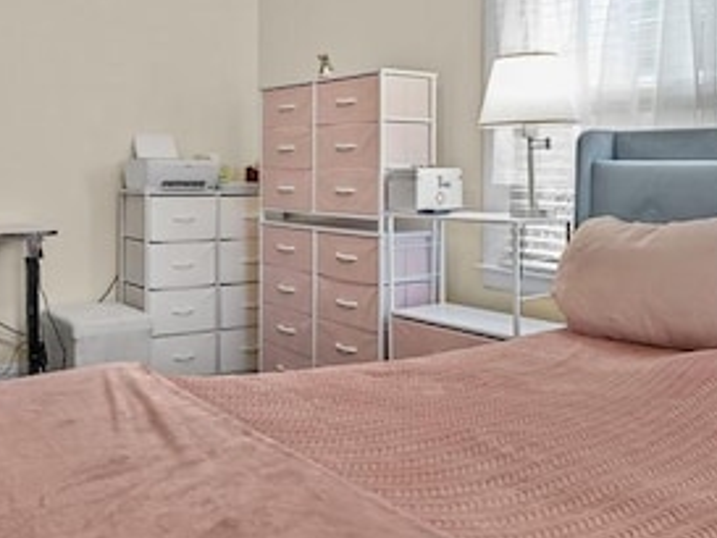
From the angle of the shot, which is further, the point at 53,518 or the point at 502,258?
the point at 502,258

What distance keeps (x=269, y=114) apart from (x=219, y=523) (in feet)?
10.3

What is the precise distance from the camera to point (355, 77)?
11.5 feet

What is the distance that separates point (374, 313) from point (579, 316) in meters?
1.17

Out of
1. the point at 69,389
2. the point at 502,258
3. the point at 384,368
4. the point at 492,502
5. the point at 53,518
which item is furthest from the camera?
the point at 502,258

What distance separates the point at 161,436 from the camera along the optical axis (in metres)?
1.35

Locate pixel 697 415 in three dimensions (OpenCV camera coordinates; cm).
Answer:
(61, 27, 175)

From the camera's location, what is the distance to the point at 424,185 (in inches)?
132

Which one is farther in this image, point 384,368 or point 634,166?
point 634,166

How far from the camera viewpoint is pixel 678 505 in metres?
1.36

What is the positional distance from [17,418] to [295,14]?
3.49 metres

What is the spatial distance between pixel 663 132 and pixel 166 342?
2.38 metres

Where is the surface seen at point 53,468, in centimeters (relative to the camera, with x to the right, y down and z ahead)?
(-47, 31, 118)

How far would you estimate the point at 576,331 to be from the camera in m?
2.50

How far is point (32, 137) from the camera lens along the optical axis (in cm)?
376

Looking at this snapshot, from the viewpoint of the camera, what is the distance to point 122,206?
411 cm

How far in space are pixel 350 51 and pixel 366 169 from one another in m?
0.92

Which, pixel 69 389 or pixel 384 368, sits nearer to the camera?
pixel 69 389

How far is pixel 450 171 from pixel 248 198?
1.27 m

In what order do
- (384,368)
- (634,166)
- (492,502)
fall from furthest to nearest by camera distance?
1. (634,166)
2. (384,368)
3. (492,502)

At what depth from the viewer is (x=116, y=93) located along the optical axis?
13.3 ft

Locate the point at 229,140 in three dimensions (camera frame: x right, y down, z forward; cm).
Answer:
(-77, -77, 461)

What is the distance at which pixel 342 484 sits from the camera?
1.24 m
